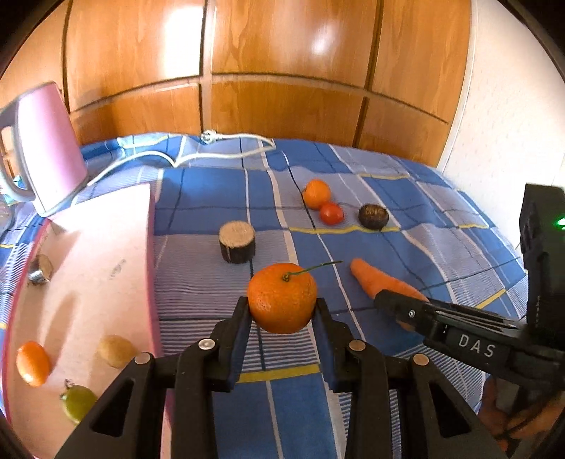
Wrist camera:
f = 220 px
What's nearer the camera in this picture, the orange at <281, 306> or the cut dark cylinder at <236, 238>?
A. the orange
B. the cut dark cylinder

A. the orange

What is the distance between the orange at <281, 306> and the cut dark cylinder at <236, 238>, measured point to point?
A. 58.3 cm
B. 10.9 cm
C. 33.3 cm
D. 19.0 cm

B. 10.9 cm

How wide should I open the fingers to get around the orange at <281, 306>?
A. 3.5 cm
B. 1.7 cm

A. 3.5 cm

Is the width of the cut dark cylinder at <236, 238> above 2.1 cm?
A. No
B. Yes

B. Yes

